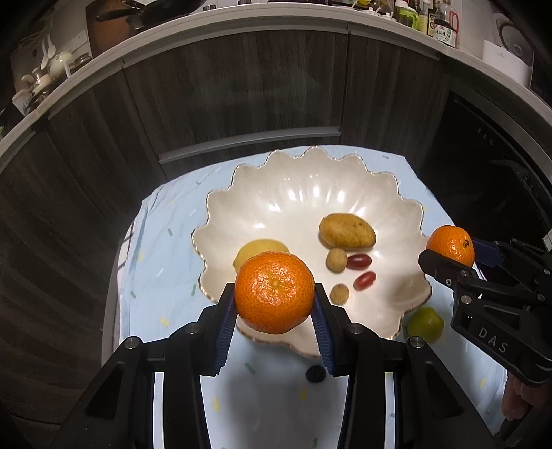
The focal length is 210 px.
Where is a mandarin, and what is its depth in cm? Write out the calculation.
Pixel: (275, 283)
Edges: (272, 333), (275, 251)
Size in pixels = √((275 - 272)² + (333 - 251)²) = 82 px
True size ≈ 4.3 cm
Distance = focal length · true size / size in pixels = 210 · 4.3 / 82 = 11.0 cm
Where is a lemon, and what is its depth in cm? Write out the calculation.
Pixel: (255, 247)
Edges: (234, 260), (281, 242)
Size in pixels = √((281 - 234)² + (260 - 242)²) = 50 px
True size ≈ 5.4 cm
Distance = focal length · true size / size in pixels = 210 · 5.4 / 50 = 22.7 cm
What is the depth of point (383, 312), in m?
0.20
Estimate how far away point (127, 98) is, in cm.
38.1
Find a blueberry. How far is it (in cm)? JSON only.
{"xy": [315, 374], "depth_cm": 18.3}
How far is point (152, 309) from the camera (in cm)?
23.5
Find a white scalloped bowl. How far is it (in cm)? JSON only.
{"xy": [280, 200], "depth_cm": 31.2}
